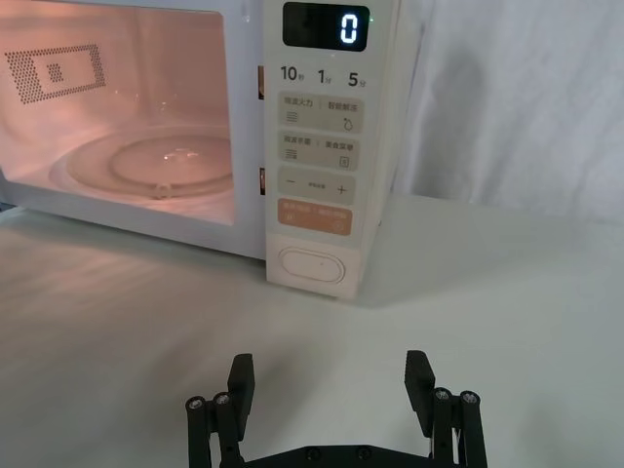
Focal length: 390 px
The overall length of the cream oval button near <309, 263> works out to 0.06 m.
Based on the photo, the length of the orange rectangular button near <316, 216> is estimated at 0.06 m.
